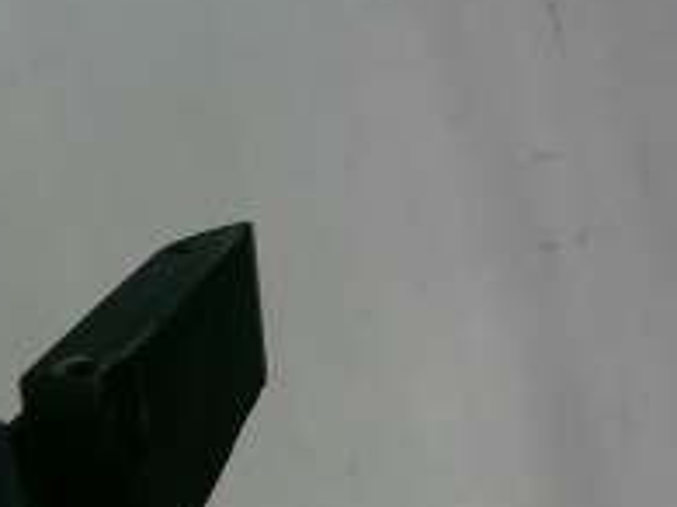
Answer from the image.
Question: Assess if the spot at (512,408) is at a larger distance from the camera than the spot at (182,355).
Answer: yep

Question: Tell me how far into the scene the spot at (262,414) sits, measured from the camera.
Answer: roughly 24.2 centimeters

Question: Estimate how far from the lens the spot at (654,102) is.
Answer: roughly 21.3 centimeters

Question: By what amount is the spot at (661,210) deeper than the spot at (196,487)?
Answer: roughly 12.9 centimeters

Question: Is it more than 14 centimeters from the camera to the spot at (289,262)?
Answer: yep

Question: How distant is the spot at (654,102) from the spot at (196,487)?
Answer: roughly 18.2 centimeters

